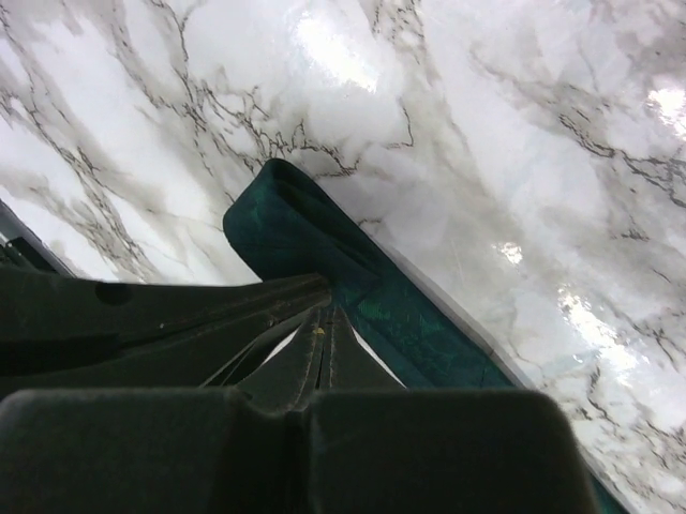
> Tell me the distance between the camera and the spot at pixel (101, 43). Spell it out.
twenty centimetres
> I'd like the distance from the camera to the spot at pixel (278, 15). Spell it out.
sixteen centimetres
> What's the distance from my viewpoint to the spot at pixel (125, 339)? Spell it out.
ten centimetres
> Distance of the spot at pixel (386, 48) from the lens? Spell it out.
fifteen centimetres
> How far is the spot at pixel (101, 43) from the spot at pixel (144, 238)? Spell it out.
ten centimetres
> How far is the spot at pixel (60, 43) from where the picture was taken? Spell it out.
twenty-one centimetres
